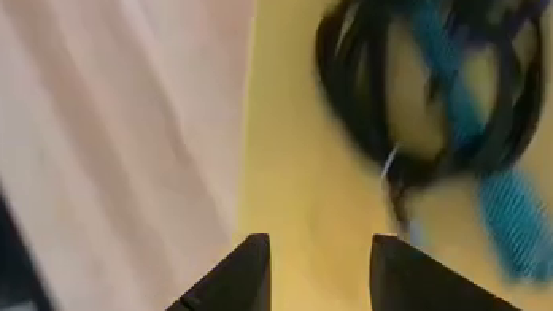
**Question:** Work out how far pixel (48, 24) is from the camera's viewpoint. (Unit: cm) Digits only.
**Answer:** 29.0

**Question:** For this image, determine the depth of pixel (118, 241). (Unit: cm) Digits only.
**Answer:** 29.1

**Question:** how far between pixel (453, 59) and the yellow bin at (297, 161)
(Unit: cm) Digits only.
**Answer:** 8.5

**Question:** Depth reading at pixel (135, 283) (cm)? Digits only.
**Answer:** 29.0

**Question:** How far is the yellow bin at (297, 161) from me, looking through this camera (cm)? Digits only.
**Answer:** 24.1

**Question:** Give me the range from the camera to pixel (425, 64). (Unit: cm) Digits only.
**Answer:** 19.3

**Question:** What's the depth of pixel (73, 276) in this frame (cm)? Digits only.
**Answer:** 30.9

